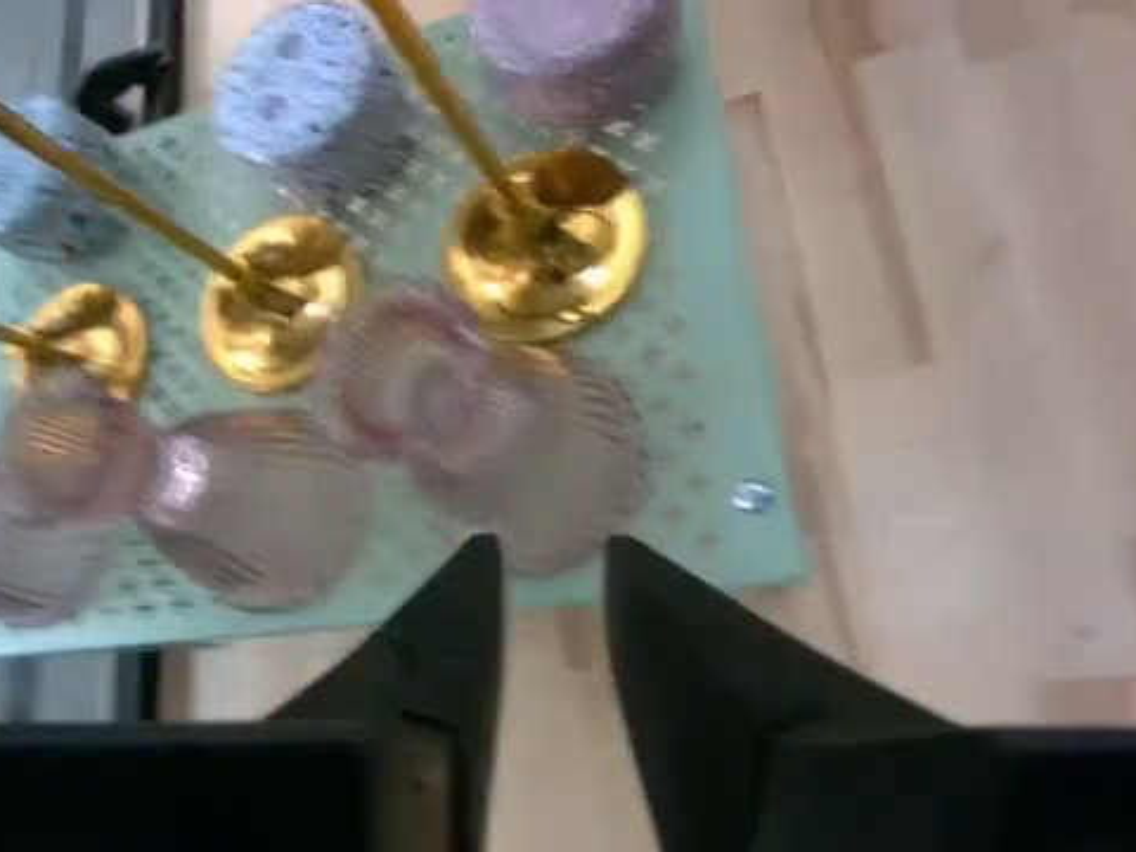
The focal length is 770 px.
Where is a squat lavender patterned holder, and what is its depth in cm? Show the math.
Position in the image: (581, 55)
Edge pixels: (483, 63), (673, 63)
Size in the image = 673 - 483 = 190 px
True size ≈ 5.6 cm
Distance from the camera = focal length * true size / size in the image = 770 * 5.6 / 190 = 22.7 cm
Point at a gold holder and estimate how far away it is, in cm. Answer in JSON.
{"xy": [543, 240], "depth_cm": 23.5}
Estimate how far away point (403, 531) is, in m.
0.24
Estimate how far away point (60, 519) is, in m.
0.19
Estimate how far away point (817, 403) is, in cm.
35.3
